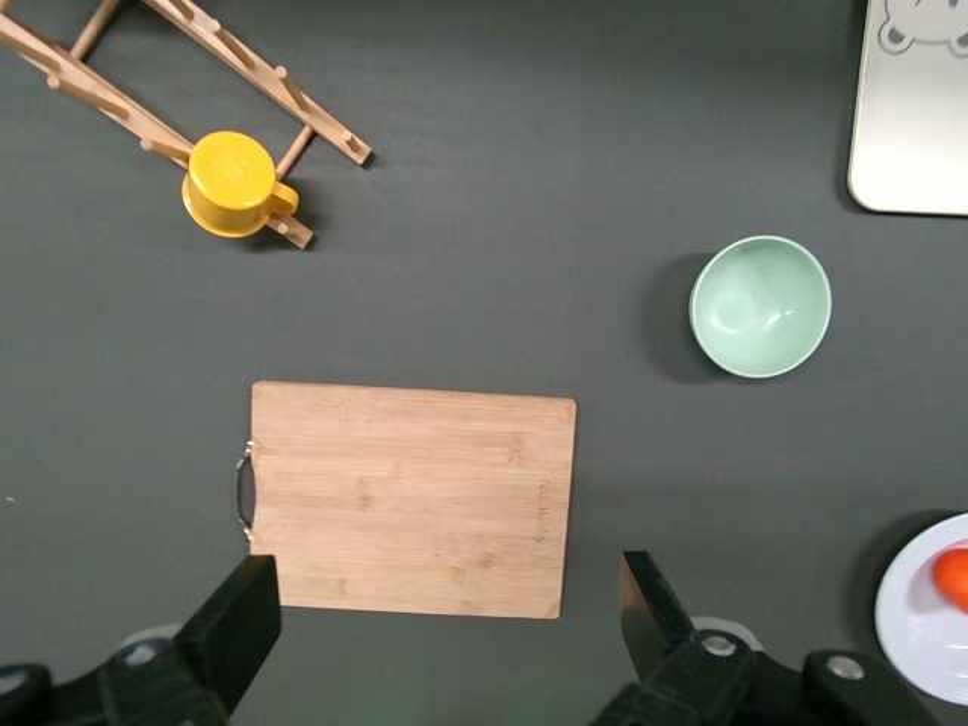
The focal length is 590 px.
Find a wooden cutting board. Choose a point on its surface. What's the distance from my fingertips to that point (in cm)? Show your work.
Where the fingertips would meet: at (451, 590), depth ≈ 16.4 cm
Wooden cutting board: at (404, 499), depth ≈ 61.4 cm
Ahead = object depth − fingertip depth = 61.4 − 16.4 = 45.0 cm
Right of the fingertips ≈ -7.8 cm
Down from the fingertips ≈ 7.4 cm
Total distance = √(ahead² + right² + down²) = √(45.0² + (-7.8)² + 7.4²) = 46.3 cm
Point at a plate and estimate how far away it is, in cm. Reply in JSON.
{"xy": [923, 631], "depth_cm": 64.4}
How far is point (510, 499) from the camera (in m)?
0.616
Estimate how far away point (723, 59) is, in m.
0.583
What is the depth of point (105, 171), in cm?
58.2
